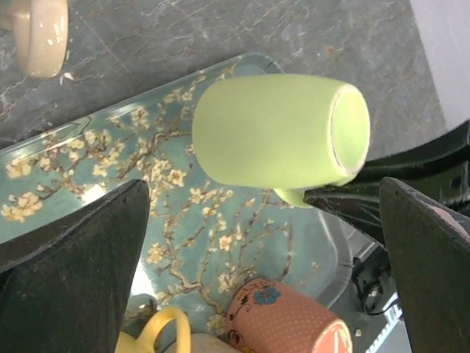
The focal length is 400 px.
* **the handle at (x=41, y=13) distance from fingertips (m):** 0.150
* **lateral gap from the jaws to the coral-pink mug at (x=281, y=324) (m):** right by 0.015
* **the blossom-patterned tray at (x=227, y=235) lateral side relative to the gripper:** left
